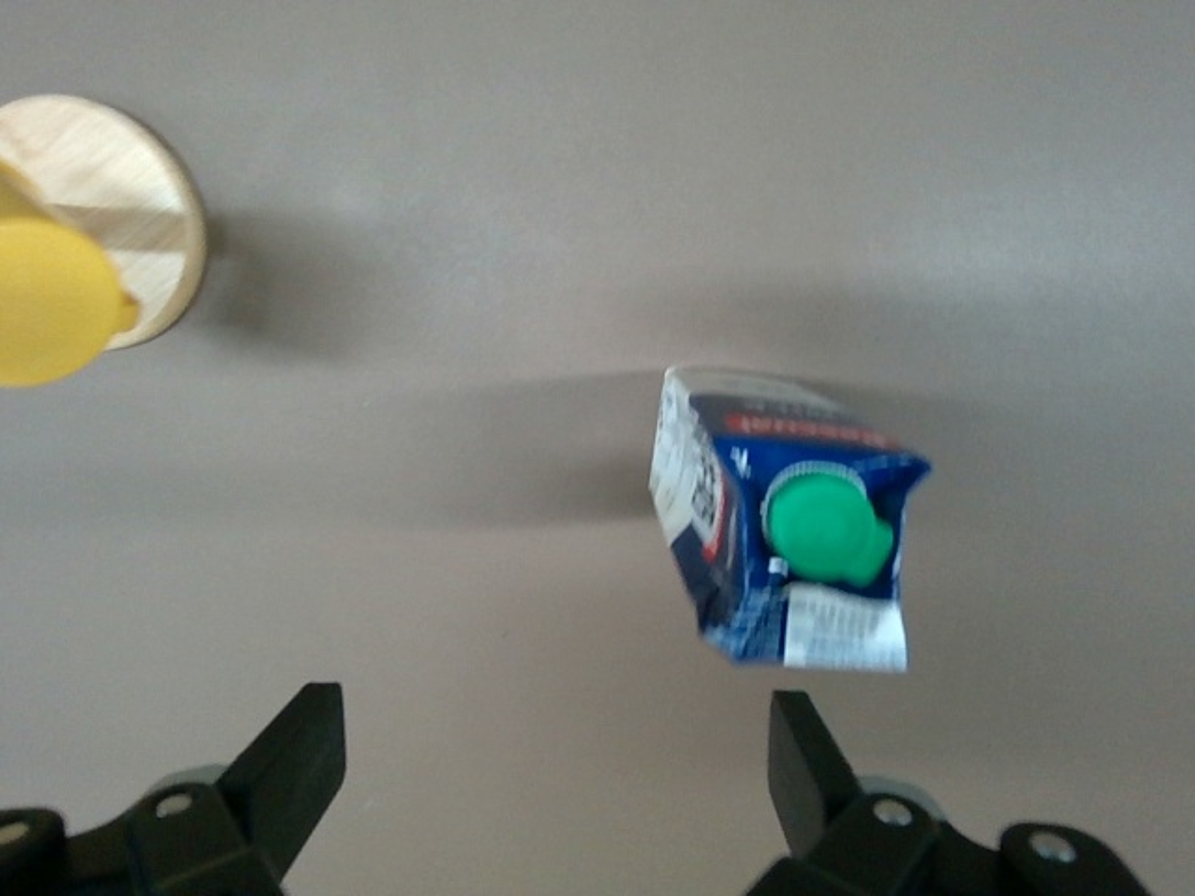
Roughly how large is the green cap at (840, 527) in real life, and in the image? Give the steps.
True size ≈ 3.9 cm
Opposite edges: (764, 527), (889, 527)
Apparent size = 889 − 764 = 125 px
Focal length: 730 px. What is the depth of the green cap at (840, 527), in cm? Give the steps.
Depth = focal length × true size / apparent size = 730 × 3.9 / 125 = 22.8 cm
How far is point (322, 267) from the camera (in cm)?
39.9
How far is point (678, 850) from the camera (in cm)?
48.3
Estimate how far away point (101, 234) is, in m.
0.384
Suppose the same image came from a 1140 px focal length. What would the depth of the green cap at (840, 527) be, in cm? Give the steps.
Depth = focal length × true size / apparent size = 1140 × 3.9 / 125 = 35.6 cm
